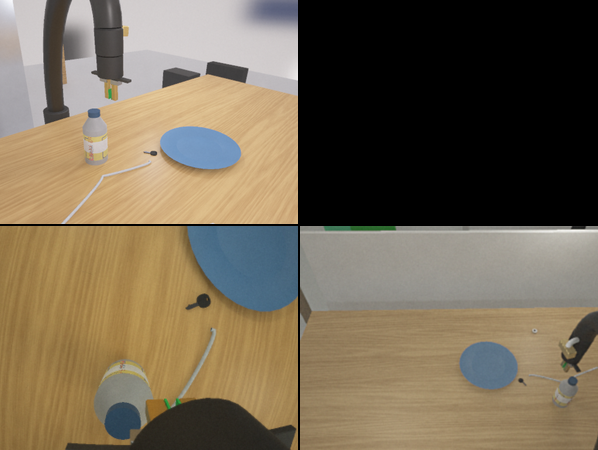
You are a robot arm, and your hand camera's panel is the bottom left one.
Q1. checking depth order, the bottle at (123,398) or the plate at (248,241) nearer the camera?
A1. The bottle

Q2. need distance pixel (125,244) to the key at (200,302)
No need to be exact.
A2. About 13 cm

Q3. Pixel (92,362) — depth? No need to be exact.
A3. About 31 cm

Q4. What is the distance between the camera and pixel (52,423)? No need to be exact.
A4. About 31 cm

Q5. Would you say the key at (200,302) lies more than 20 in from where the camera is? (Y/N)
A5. N

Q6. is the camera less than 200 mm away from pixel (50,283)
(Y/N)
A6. N

